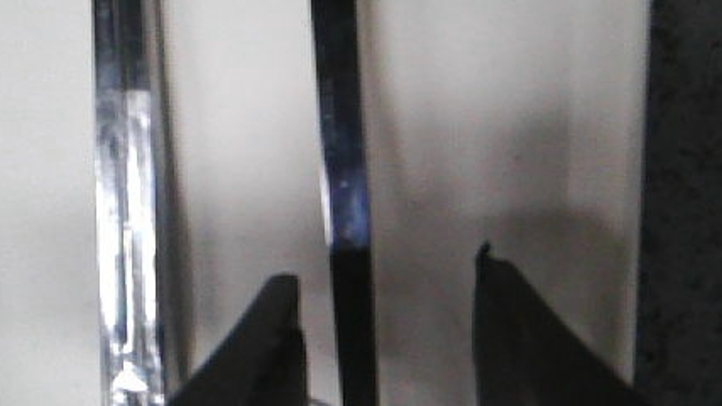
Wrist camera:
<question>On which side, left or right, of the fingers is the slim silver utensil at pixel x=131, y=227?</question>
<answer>left</answer>
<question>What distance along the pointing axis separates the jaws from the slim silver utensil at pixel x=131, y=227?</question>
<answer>24 mm</answer>
